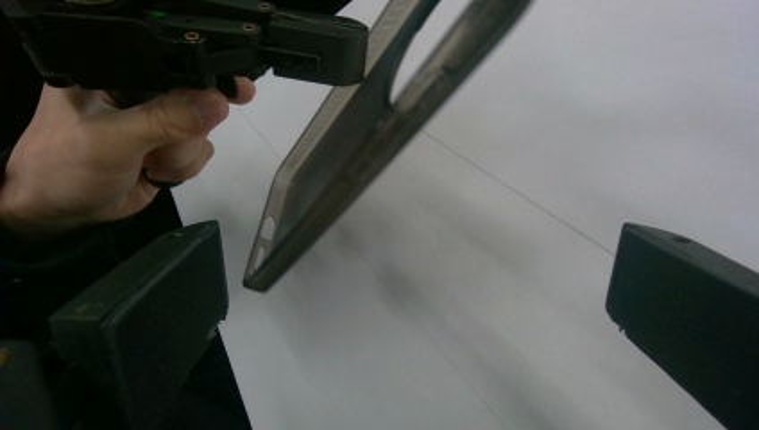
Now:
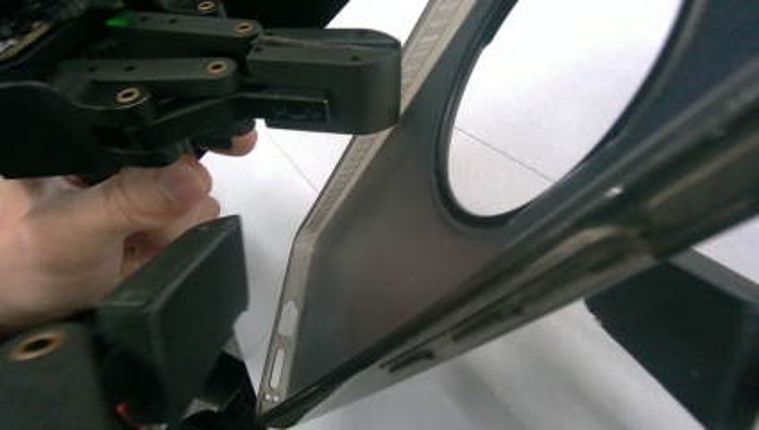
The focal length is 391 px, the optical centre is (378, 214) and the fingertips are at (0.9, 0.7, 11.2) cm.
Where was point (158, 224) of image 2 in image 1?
[183, 138]
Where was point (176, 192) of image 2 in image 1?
[203, 113]
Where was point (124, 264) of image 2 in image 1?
[137, 183]
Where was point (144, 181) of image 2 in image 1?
[179, 104]
